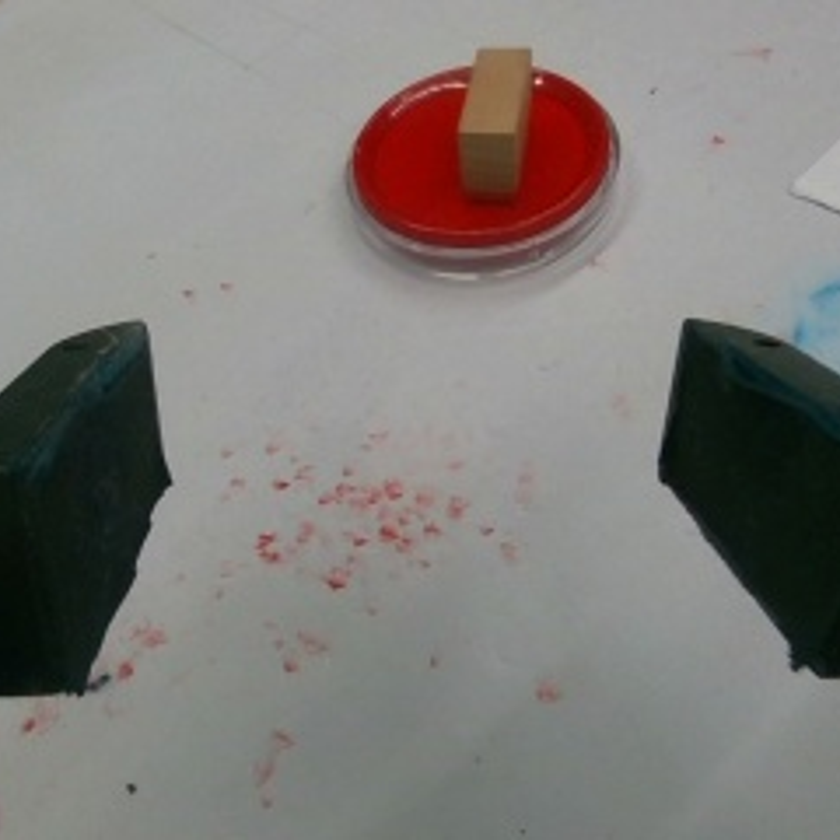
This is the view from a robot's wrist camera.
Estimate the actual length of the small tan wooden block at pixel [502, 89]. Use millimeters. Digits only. 39
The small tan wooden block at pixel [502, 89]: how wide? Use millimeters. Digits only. 17
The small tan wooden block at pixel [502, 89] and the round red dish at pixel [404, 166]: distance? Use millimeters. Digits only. 39
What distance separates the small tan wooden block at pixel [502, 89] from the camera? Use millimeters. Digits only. 198
